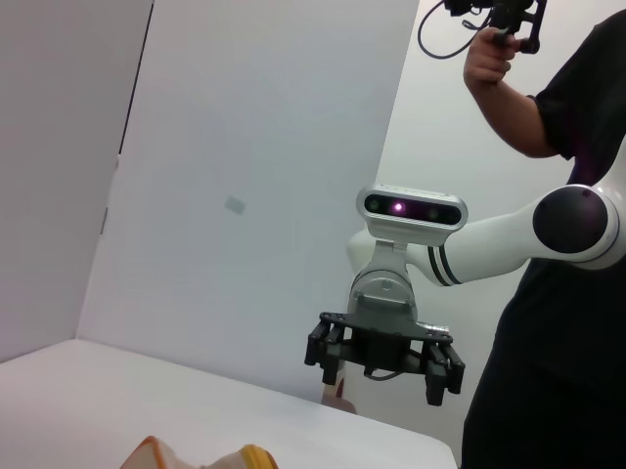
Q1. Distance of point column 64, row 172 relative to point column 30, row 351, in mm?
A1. 262

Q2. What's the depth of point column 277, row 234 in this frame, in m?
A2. 0.957

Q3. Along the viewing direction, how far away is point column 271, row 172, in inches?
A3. 37.7

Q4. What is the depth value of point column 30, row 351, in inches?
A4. 34.0

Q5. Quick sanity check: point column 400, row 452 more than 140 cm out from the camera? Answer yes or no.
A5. no

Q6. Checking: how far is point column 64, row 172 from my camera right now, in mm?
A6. 843

